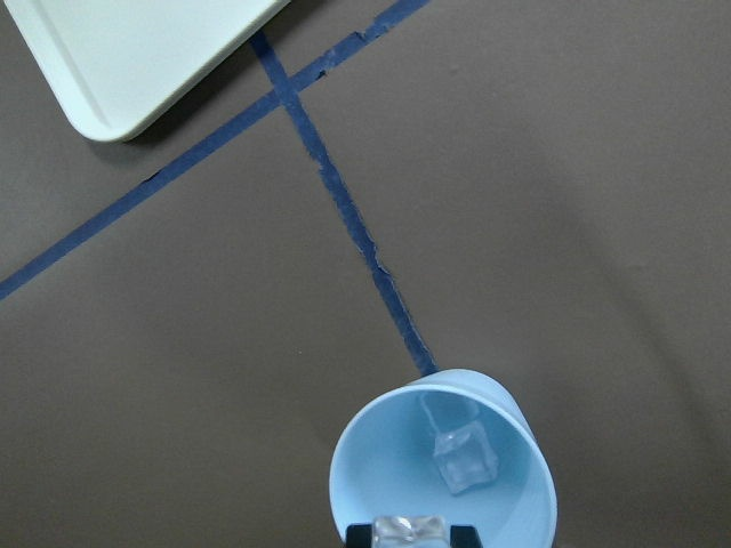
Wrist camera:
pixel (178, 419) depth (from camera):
30.6 centimeters
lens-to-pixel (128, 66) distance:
31.0 centimeters
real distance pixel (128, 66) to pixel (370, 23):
14.8 centimeters
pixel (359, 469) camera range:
20.5 centimeters
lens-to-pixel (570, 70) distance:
24.2 centimeters
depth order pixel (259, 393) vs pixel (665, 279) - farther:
Pixel (259, 393)
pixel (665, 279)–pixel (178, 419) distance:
26.5 centimeters
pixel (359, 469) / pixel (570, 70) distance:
19.9 centimeters
